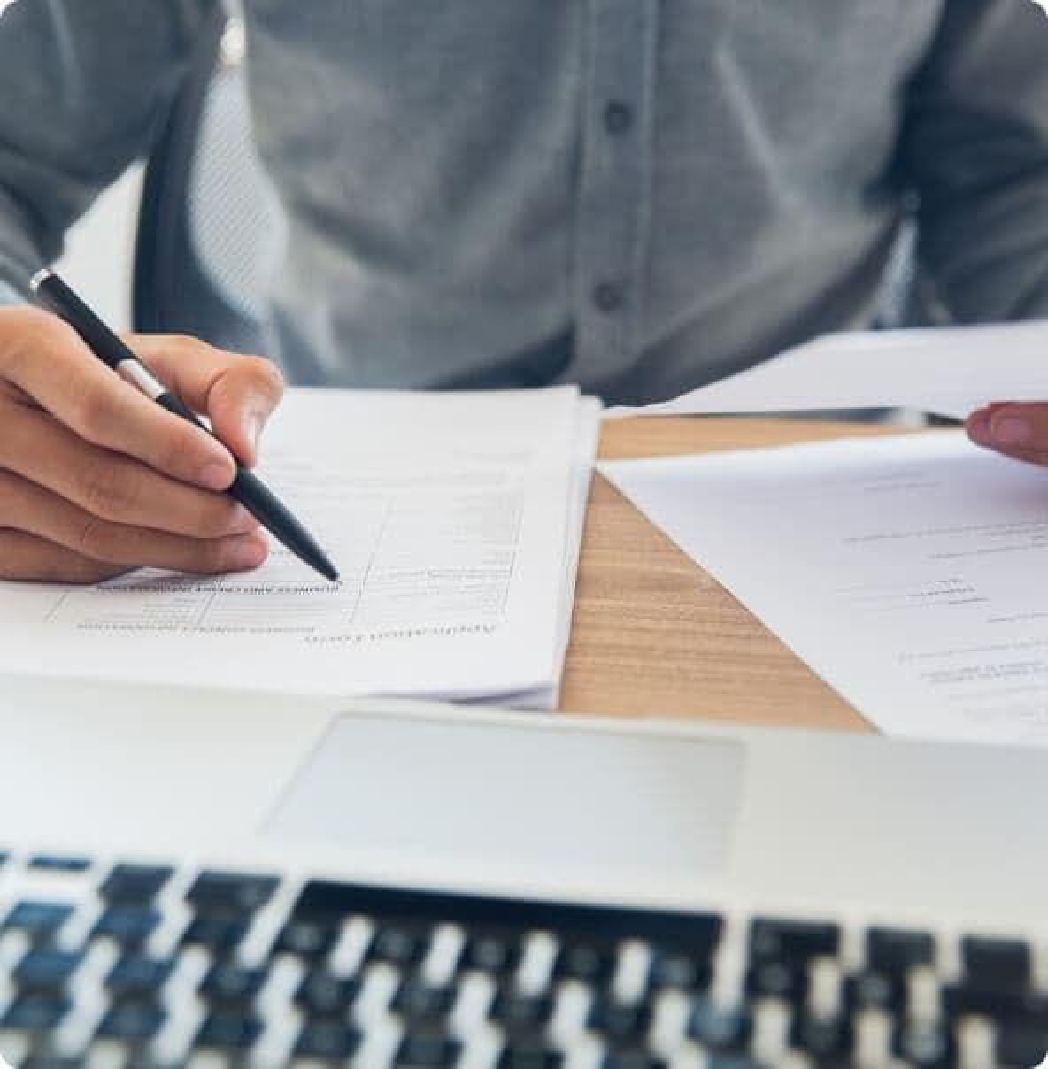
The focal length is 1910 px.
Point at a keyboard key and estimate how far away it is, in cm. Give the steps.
Position in the image: (231, 892)
Edges: (186, 896), (275, 889)
Apparent size = sqrt((275 - 186)^2 + (896 - 889)^2) = 89 px
Actual size ≈ 2.0 cm
Distance from the camera = focal length * actual size / apparent size = 1910 * 2.0 / 89 = 42.9 cm
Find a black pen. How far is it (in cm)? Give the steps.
Position in the image: (172, 404)
Edges: (38, 273), (335, 577)
Apparent size = sqrt((335 - 38)^2 + (577 - 273)^2) = 425 px
Actual size ≈ 13.5 cm
Distance from the camera = focal length * actual size / apparent size = 1910 * 13.5 / 425 = 60.7 cm
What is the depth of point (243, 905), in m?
0.42
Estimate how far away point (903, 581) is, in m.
0.57
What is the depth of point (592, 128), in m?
0.82
